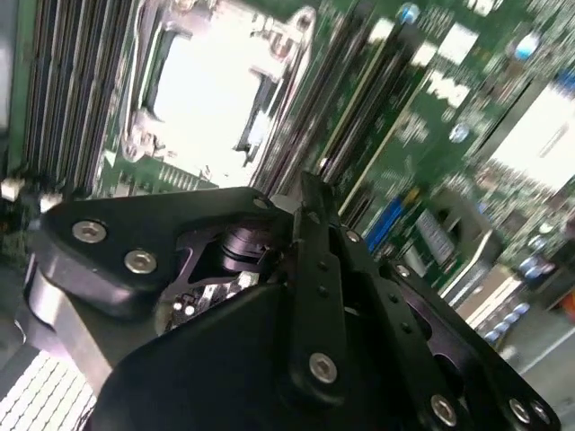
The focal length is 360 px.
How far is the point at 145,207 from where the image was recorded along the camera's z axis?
0.285 feet

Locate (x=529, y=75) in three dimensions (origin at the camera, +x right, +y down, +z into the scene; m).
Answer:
(0.115, -0.065, 0.166)

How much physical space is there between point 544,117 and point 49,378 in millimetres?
284

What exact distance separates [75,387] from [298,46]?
0.21 metres

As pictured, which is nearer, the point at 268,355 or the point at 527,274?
the point at 268,355

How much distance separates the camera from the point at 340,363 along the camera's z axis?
0.07 metres

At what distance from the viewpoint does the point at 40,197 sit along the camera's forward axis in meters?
0.19

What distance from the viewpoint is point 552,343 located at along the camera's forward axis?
213 mm

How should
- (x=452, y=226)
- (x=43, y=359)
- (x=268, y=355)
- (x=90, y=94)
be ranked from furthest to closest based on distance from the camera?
(x=43, y=359) → (x=90, y=94) → (x=452, y=226) → (x=268, y=355)

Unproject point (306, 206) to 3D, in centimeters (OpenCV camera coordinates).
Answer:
(0.8, -0.2, 13.2)

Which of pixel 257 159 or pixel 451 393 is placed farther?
pixel 257 159

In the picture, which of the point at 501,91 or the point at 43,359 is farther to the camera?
the point at 43,359

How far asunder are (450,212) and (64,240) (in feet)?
0.48

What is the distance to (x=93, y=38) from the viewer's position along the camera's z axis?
16.2cm

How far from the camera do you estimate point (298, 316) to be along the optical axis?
2.85 inches

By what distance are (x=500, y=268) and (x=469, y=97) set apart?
10.7cm

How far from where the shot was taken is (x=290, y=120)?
17.7 centimetres

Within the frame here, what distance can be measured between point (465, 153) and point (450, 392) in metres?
0.15

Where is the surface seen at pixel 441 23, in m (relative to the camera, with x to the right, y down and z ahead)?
(0.069, -0.084, 0.156)

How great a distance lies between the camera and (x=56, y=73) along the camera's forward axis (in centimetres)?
17.0

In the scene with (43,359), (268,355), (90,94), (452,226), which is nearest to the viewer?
(268,355)

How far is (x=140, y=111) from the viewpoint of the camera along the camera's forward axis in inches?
6.87
